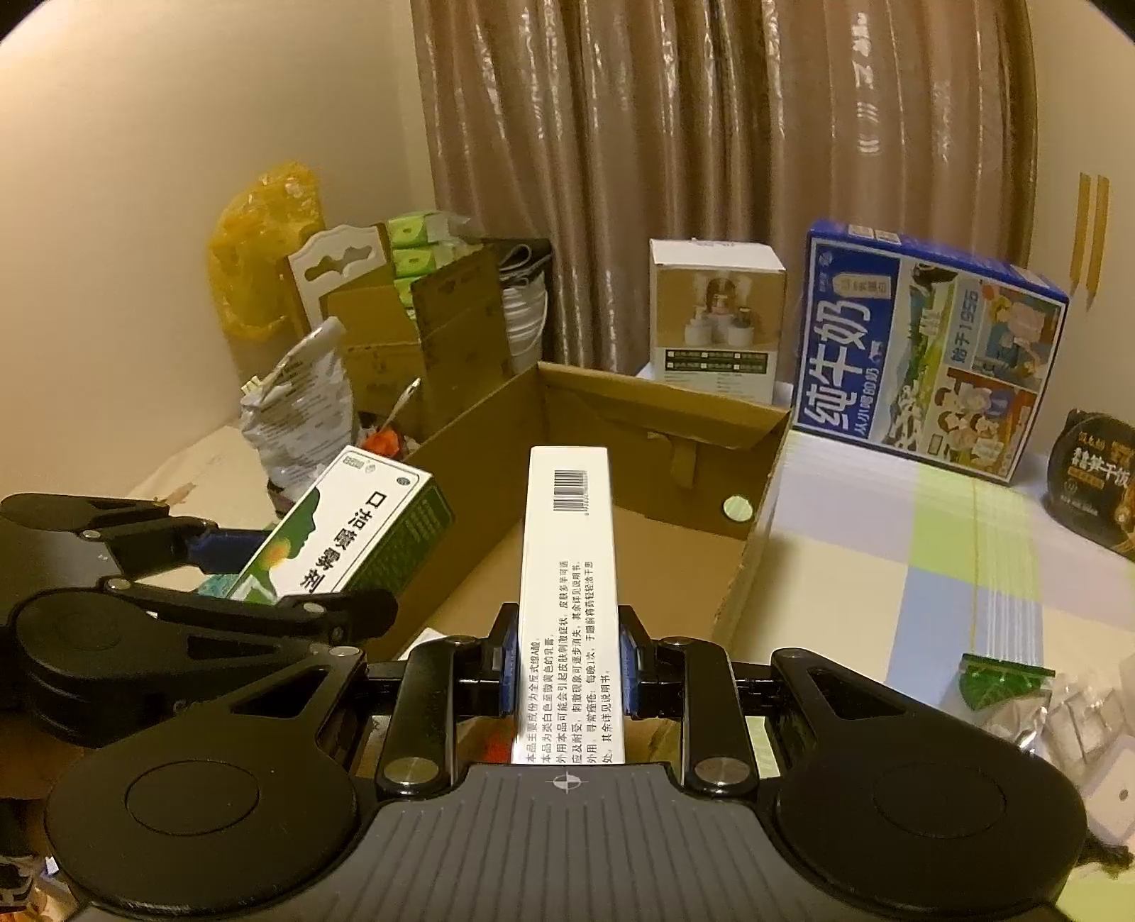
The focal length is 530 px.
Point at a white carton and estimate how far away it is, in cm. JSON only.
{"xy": [569, 686], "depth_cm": 11.0}
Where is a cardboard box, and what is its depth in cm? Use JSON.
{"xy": [715, 293], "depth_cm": 47.1}
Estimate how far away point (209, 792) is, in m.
0.044
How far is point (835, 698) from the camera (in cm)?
7.5
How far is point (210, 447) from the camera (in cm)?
122.6
